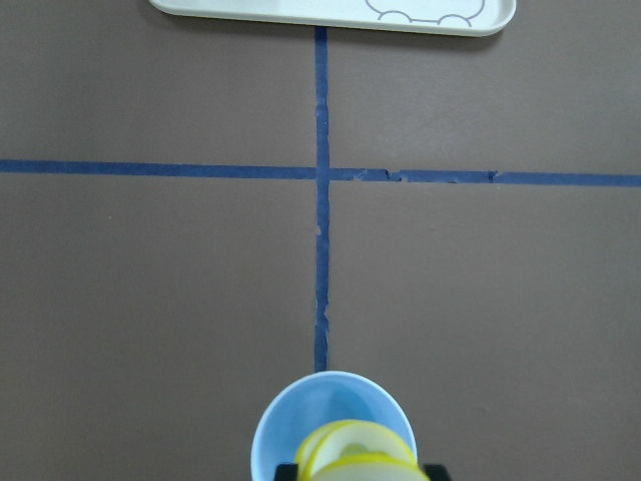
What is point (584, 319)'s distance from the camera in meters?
0.33

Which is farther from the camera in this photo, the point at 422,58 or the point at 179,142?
the point at 422,58

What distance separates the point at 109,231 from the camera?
0.33m

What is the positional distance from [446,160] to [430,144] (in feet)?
0.06

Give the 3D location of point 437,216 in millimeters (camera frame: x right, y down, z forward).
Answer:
(85, -16, 340)

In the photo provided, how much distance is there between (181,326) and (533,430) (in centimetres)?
24.2

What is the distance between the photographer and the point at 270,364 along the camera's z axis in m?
0.31

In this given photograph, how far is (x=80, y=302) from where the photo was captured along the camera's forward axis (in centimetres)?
31.1

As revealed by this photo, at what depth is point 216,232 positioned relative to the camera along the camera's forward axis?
32.9 centimetres

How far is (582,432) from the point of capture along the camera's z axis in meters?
0.30

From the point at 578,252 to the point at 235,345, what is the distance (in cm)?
25.4

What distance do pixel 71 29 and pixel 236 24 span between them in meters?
0.13

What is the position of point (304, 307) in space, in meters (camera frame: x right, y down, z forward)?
(-0.012, 0.047, 0.317)

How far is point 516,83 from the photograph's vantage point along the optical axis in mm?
375

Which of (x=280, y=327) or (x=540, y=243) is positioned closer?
(x=280, y=327)

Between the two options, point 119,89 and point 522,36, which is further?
point 522,36

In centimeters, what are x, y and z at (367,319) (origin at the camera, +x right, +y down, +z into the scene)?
(3.1, 5.5, 31.7)

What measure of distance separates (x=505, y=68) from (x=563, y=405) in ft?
0.85

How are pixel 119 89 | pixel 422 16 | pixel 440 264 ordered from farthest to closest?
pixel 422 16
pixel 119 89
pixel 440 264

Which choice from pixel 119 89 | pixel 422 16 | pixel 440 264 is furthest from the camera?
pixel 422 16

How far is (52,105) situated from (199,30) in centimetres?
12.7

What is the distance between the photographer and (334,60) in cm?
37.2

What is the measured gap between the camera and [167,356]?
1.000 ft
